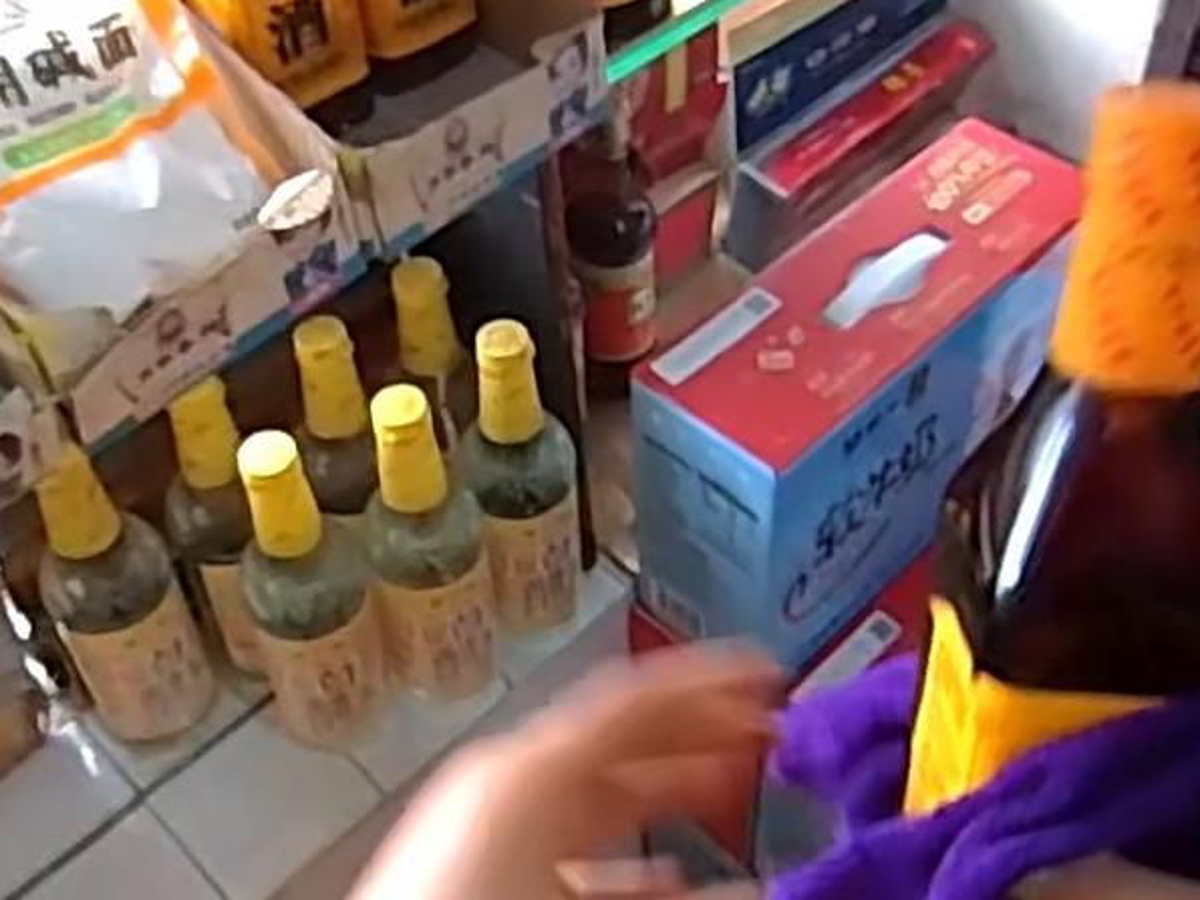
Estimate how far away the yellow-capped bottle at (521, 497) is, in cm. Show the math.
Edge pixels: (483, 324), (562, 626)
Actual span ~ 17.6 cm
Span in the image = sqrt((562 - 483)**2 + (626 - 324)**2) = 312 px
Focal length ~ 1440 px
Depth = focal length * actual span / span in the image = 1440 * 17.6 / 312 = 81.2 cm
